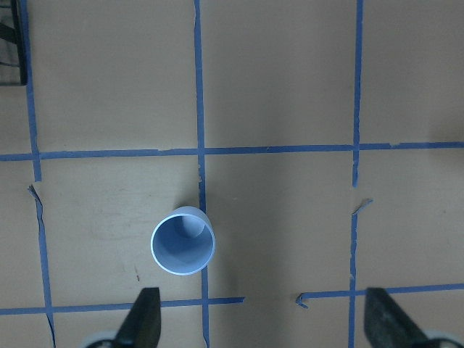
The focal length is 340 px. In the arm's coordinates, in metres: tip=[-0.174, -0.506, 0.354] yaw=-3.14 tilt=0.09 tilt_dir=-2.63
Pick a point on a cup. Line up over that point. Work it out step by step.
Cup: pixel (183, 244)
Spot straight below the gripper: (224, 197)
Offset right in the image: about -0.064 m
Offset up in the image: about -0.066 m
Image right, in the arm's axes = (cos(yaw), sin(yaw)) = (cos(-3.14), sin(-3.14)) = (-1.000, -0.002)
Image up, in the arm's axes = (-sin(yaw), cos(yaw)) = (0.002, -1.000)
Move = offset right * image right + offset up * image up = -0.064 * (-1.000, -0.002) + (-0.066) * (0.002, -1.000) = (0.064, 0.066) m
Target = tip + move = (-0.174, -0.506) + (0.064, 0.066) = (-0.110, -0.440) m
Distance to move = sqrt(0.064^2 + 0.066^2) = 0.092 m
Lined up to begin with (within 0.02 m)? 0.092 >= 0.02, so no
